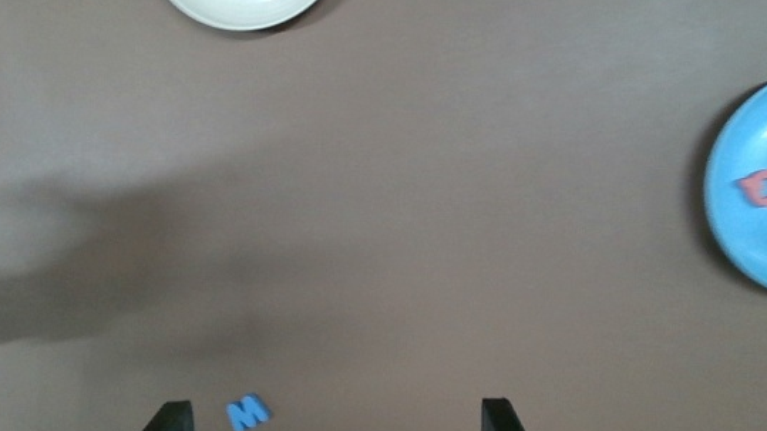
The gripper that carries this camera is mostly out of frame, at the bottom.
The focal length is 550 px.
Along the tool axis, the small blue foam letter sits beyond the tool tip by 14.7 in.
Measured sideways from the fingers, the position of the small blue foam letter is 4.5 in left.
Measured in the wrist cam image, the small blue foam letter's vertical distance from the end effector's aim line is 7.4 in down.
